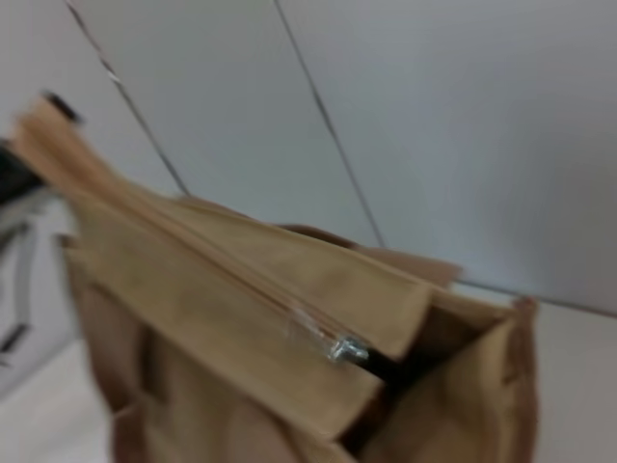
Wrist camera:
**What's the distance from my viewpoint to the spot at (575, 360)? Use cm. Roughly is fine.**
46 centimeters

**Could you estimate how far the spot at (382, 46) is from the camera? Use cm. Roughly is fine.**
45 centimeters

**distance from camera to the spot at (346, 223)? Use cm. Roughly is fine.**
66 centimeters

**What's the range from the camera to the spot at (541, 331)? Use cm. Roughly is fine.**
51 centimeters

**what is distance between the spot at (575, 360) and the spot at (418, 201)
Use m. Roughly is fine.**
0.18 meters

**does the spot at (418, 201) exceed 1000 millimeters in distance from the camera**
No

